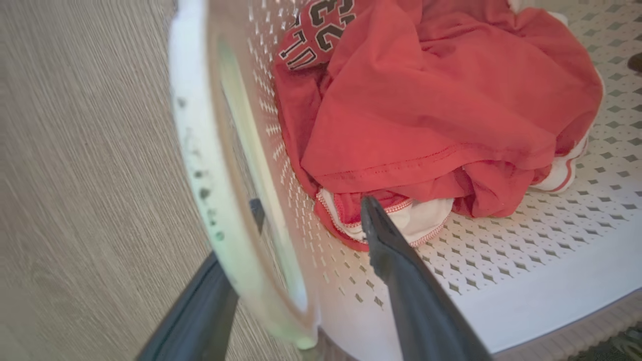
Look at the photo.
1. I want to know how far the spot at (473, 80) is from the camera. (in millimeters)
About 169 mm.
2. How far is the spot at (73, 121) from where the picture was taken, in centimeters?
About 20.1 cm.
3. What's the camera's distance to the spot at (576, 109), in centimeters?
About 18.1 cm.
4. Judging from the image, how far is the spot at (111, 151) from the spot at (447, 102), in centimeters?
About 26.8 cm.
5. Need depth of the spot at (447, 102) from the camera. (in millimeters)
About 149 mm.
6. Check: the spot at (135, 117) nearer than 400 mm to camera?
Yes.
